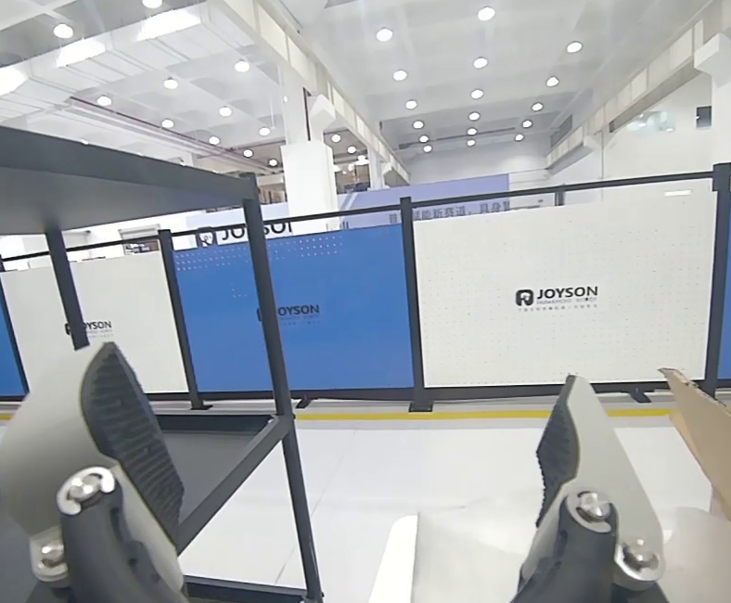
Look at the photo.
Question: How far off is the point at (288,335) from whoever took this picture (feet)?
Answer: It's 8.6 ft away.

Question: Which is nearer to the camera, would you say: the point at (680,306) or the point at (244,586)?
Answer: That's the point at (244,586).

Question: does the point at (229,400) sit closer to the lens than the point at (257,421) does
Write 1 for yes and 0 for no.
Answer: 0

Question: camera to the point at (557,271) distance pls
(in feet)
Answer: It's roughly 7.4 ft from the lens.

